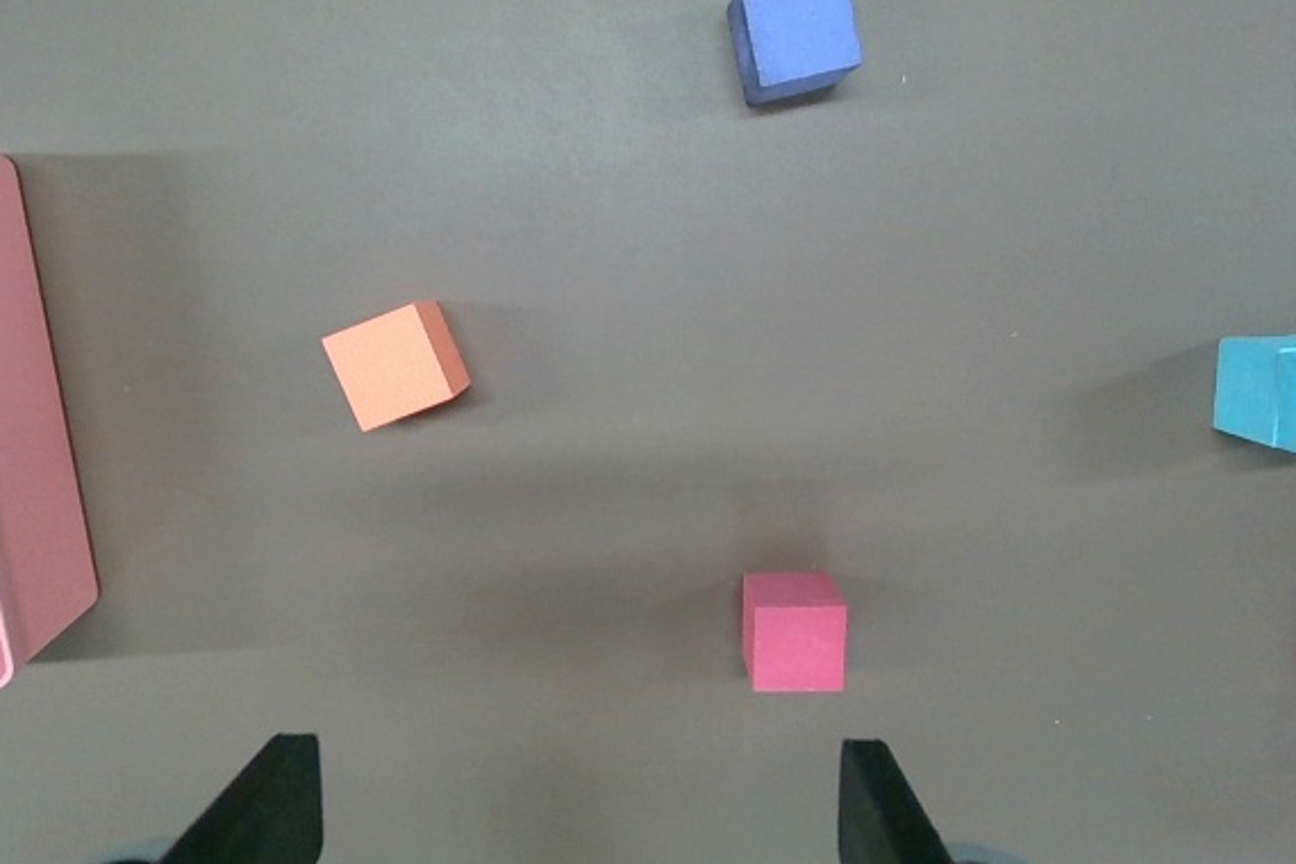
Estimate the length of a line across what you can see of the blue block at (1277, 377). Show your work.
Physical size: about 6.9 cm
Endpoints: (1272, 445), (1281, 336)
Size in the image = sqrt((1281 - 1272)^2 + (445 - 336)^2) = 109 px
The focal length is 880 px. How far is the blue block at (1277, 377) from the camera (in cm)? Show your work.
Distance = focal length * physical size / size in the image = 880 * 6.9 / 109 = 55.7 cm
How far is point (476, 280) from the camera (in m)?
0.567
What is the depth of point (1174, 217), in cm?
56.8
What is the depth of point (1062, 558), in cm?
61.3
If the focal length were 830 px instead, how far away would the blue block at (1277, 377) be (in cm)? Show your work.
Distance = focal length * physical size / size in the image = 830 * 6.9 / 109 = 52.5 cm
